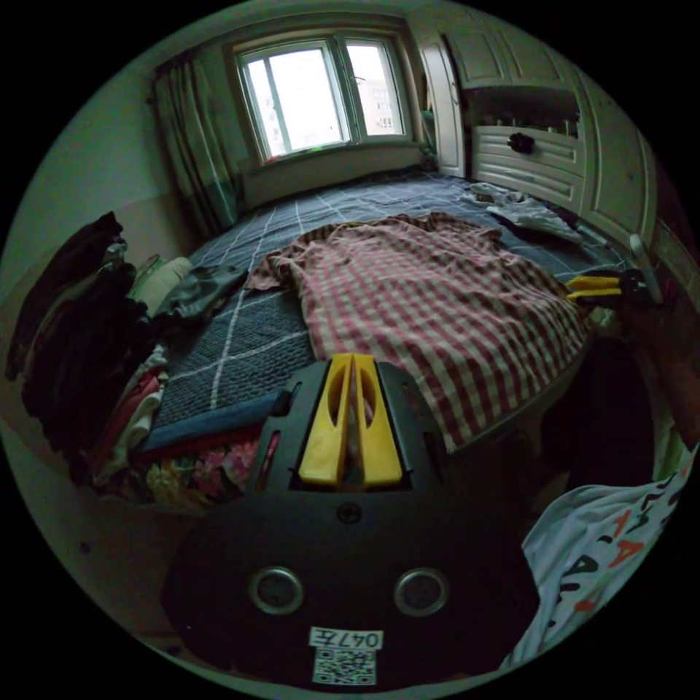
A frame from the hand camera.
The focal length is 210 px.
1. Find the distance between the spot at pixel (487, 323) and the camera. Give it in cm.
30.7
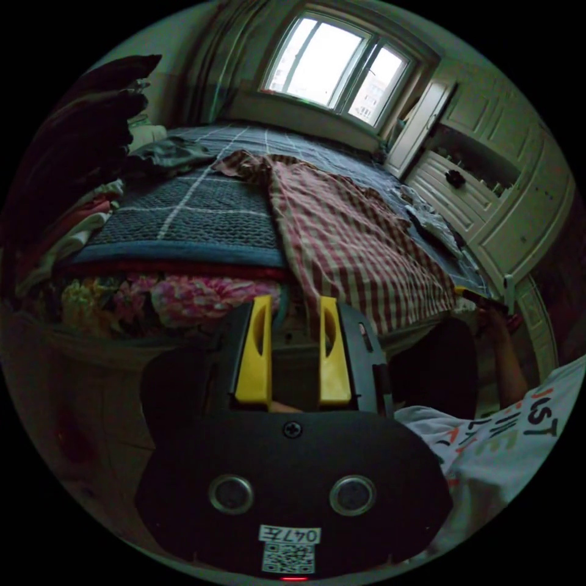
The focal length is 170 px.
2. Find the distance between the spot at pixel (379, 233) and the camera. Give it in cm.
47.5
